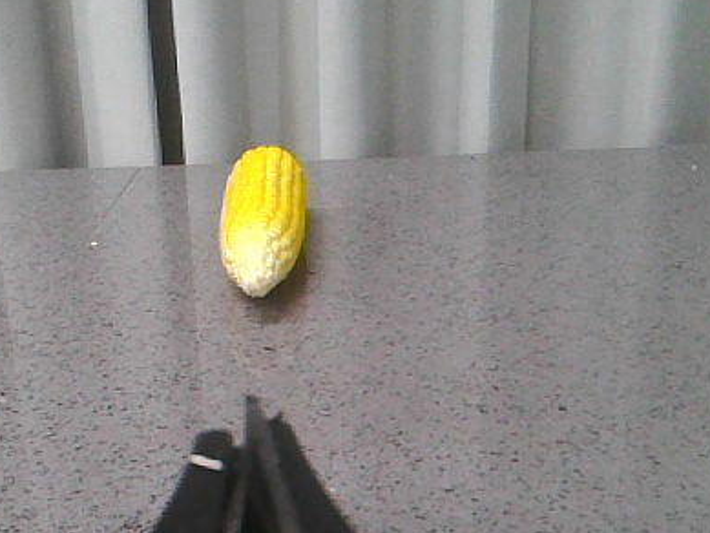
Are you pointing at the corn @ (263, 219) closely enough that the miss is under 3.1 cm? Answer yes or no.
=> no
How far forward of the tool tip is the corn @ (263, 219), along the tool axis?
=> 33.8 cm
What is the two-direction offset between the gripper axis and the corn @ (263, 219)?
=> 1.1 cm to the right, 7.6 cm down
